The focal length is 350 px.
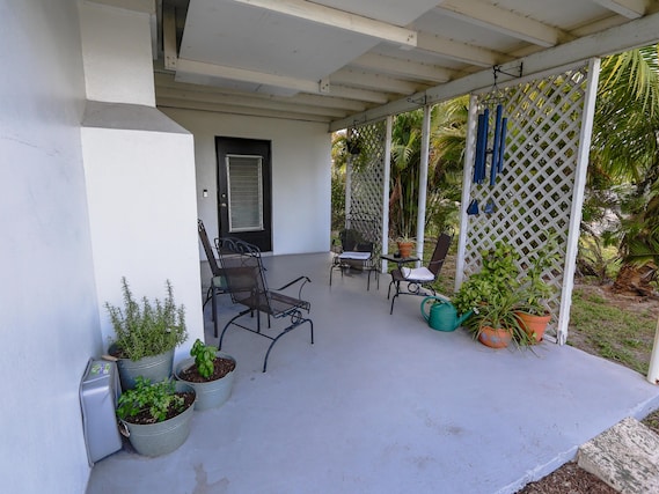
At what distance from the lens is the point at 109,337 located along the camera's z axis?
210 cm

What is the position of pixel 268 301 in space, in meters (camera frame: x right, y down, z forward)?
(-0.45, 0.40, 2.57)

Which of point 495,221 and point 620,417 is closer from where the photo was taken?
point 620,417

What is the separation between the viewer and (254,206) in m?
6.09

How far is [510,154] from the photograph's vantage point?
3421 millimetres

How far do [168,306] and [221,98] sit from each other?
3.47 m

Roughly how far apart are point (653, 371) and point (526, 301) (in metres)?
0.91

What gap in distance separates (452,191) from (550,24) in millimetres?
3737

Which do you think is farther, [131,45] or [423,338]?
[423,338]

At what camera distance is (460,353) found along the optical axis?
2.81m

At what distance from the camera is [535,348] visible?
293cm

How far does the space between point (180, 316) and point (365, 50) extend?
228cm

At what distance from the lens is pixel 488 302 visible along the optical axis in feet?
10.0

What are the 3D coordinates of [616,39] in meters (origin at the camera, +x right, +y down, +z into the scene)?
(2.02, -1.46, 2.51)

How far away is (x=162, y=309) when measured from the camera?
2176mm

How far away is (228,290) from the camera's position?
9.47 feet

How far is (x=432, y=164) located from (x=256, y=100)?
3506mm

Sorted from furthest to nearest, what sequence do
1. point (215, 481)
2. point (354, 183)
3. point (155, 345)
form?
point (354, 183), point (155, 345), point (215, 481)

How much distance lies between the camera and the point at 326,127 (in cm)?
643

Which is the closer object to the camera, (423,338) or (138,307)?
(138,307)

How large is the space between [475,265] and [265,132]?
3980 mm

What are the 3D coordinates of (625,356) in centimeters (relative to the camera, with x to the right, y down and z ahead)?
(242, 90, 291)

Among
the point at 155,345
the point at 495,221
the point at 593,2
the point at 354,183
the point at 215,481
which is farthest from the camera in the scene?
the point at 354,183
